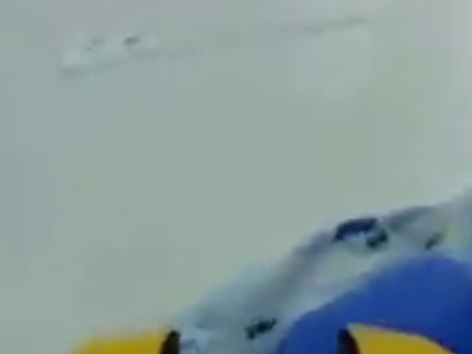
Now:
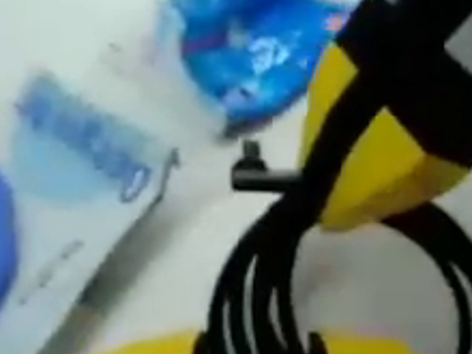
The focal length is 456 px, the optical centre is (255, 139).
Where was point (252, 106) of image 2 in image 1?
out of view
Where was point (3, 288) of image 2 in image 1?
out of view
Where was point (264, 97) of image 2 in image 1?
out of view
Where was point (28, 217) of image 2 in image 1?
out of view
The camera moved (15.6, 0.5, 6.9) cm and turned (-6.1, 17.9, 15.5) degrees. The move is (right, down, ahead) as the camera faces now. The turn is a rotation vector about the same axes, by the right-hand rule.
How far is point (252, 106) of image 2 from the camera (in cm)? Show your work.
In image 1: out of view, so can't triangulate
Depth: about 21.4 cm
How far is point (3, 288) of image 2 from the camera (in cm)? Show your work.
In image 1: out of view, so can't triangulate
Depth: about 13.6 cm
